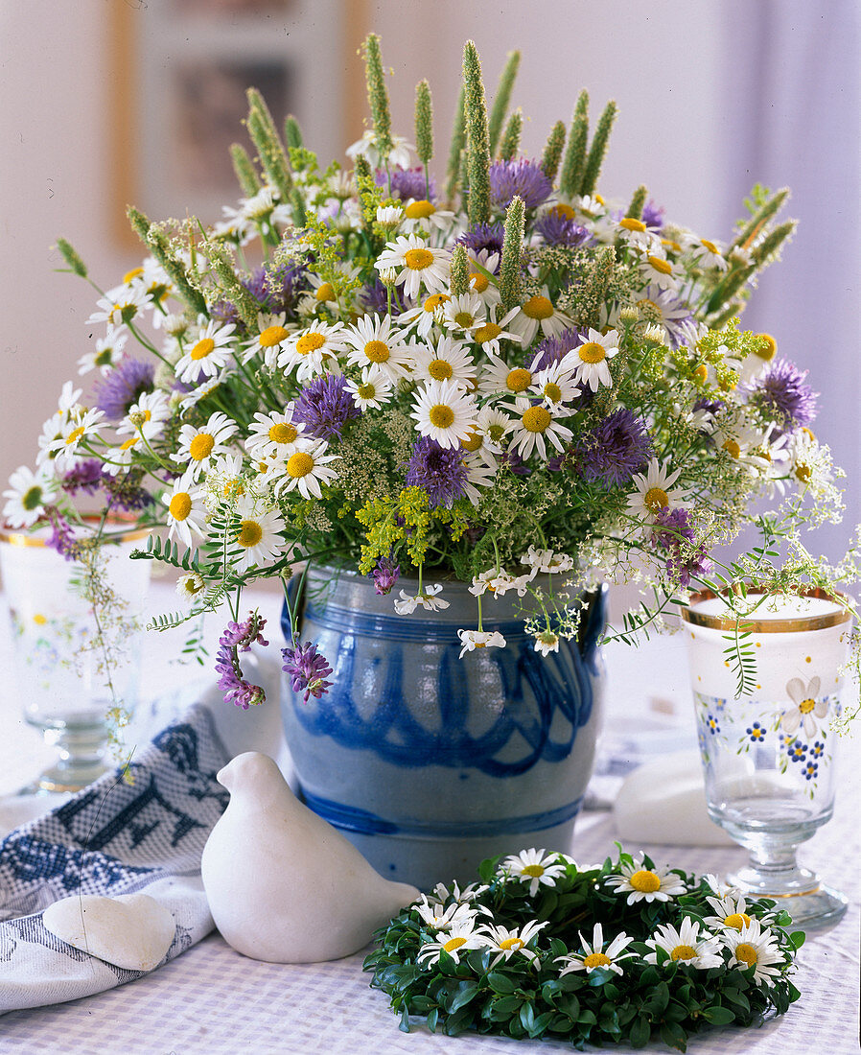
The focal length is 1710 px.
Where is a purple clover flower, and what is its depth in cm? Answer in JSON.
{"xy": [232, 665], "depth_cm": 81.2}
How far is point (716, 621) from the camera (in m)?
0.857
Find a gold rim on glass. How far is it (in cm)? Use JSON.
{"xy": [768, 622], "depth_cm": 84.9}
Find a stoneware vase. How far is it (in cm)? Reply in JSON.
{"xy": [441, 729], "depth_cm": 85.2}
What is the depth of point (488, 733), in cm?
85.4
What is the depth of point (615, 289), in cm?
85.1
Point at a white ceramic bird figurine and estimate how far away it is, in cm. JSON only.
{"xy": [290, 874], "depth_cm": 82.1}
